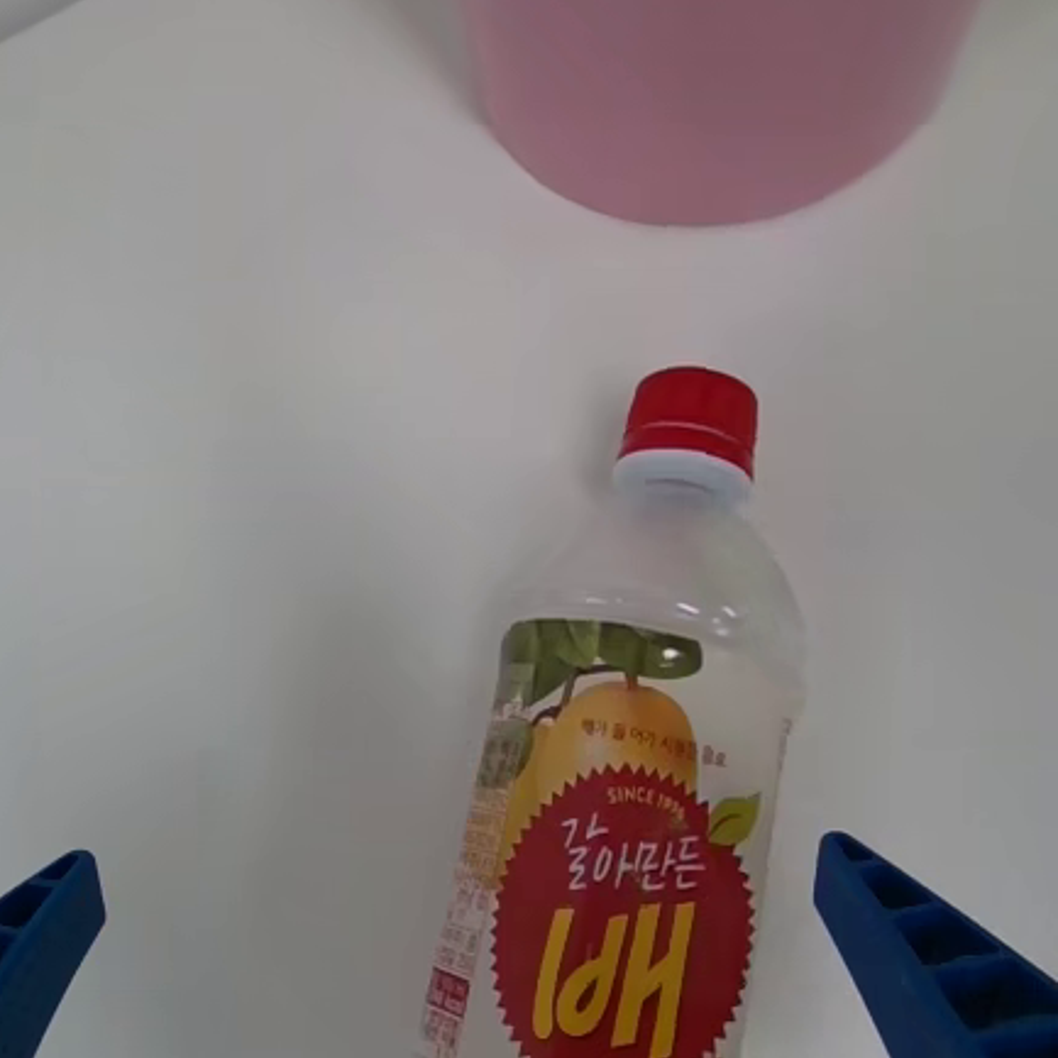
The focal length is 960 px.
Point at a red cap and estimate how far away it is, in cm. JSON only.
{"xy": [722, 416], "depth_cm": 21.8}
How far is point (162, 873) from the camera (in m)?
0.252
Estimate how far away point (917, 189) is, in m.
0.279
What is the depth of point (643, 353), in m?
0.277
